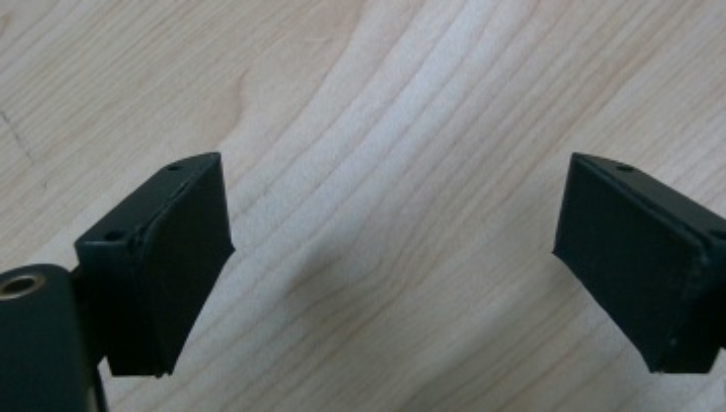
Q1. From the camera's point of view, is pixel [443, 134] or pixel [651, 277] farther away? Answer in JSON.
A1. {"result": "pixel [443, 134]"}

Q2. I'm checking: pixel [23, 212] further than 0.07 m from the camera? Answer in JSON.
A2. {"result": true}

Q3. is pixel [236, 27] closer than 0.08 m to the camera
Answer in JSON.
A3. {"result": false}

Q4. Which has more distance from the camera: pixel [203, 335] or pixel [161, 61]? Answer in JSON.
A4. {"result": "pixel [161, 61]"}

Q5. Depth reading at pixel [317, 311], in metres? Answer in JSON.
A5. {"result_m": 0.115}

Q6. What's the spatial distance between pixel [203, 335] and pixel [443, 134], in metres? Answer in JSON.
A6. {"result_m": 0.085}

